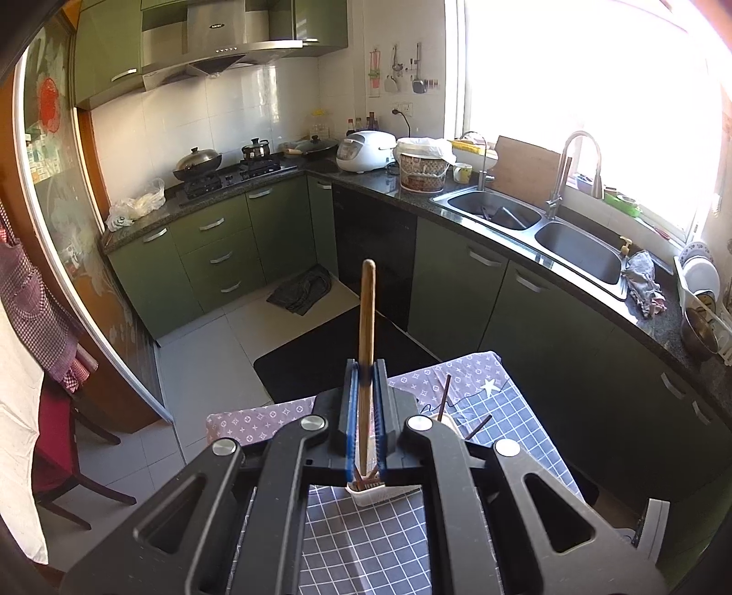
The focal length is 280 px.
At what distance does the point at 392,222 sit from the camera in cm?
117.1

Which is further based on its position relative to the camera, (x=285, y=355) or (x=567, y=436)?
(x=285, y=355)

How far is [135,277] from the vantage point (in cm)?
117.7

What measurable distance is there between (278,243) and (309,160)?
22.77 inches

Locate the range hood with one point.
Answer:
(214, 46)

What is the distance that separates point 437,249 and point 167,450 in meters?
1.558

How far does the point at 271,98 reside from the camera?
1579mm

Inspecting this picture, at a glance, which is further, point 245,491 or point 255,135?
point 255,135

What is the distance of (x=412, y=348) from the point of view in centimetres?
144.2

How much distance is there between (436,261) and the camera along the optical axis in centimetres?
107.0

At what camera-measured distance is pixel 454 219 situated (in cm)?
90.9

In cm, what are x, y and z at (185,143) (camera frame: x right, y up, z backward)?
(-118.0, 103.4, -137.2)

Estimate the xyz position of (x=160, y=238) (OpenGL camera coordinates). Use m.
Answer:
(-1.077, 0.327, -1.187)

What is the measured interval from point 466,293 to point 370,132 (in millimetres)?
974

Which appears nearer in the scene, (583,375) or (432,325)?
(583,375)

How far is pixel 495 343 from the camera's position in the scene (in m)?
0.981

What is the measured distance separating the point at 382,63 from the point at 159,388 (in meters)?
2.339

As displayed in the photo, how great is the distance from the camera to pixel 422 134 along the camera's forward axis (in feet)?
4.644
